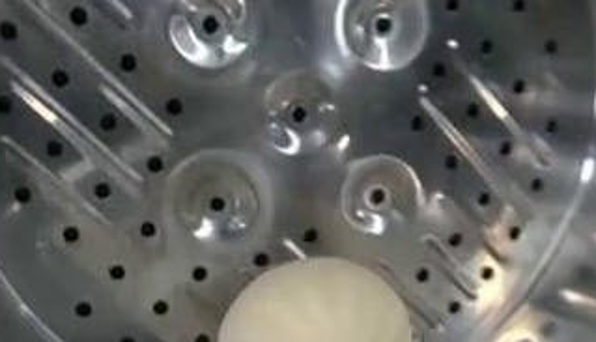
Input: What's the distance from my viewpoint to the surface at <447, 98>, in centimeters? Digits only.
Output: 27.2
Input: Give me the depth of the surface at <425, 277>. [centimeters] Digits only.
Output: 28.1
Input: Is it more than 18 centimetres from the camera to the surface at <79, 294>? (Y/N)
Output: Y
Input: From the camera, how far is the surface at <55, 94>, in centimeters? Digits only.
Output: 24.7
